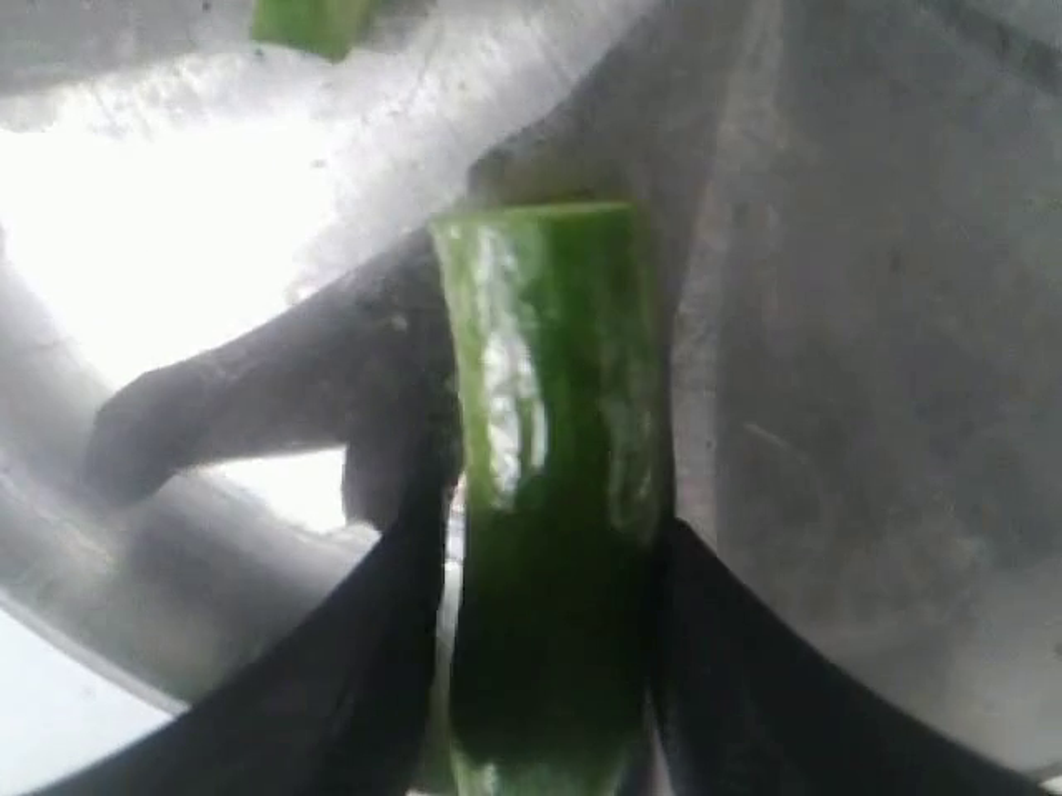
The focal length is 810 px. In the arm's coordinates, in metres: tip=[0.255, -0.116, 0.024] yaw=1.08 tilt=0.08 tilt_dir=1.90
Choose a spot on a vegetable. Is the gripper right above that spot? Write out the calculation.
Vegetable: at (548, 367)
Spot straight below the gripper: (539, 579)
Gap right in the image ≈ 0.000 m
Gap up in the image ≈ 0.038 m
Image right, in the arm's axes = (cos(yaw), sin(yaw)) = (cos(1.08), sin(1.08)) = (0.471, 0.882)
Image up, in the arm's axes = (-sin(yaw), cos(yaw)) = (-0.882, 0.471)
Move = gap right × image right + gap up × image up = 0.000 × (0.471, 0.882) + 0.038 × (-0.882, 0.471) = (-0.034, 0.018) m
Goal = tip + move = (0.255, -0.116) + (-0.034, 0.018) = (0.221, -0.098) m
Distance to move = √((-0.034)² + 0.018²) = 0.038 m
Lined up (within 0.02 m)? 0.038 ≥ 0.02, so no
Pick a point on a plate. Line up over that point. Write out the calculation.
Plate: at (880, 332)
Spot straight below the gripper: (539, 579)
Gap right in the image ≈ 0.047 m
Gap up in the image ≈ 0.037 m
Image right, in the arm's axes = (cos(yaw), sin(yaw)) = (cos(1.08), sin(1.08)) = (0.471, 0.882)
Image up, in the arm's axes = (-sin(yaw), cos(yaw)) = (-0.882, 0.471)
Move = gap right × image right + gap up × image up = 0.047 × (0.471, 0.882) + 0.037 × (-0.882, 0.471) = (-0.010, 0.059) m
Goal = tip + move = (0.255, -0.116) + (-0.010, 0.059) = (0.245, -0.057) m
Distance to move = √((-0.010)² + 0.059²) = 0.060 m
Lined up before the move (within 0.02 m)? 0.060 ≥ 0.02, so no
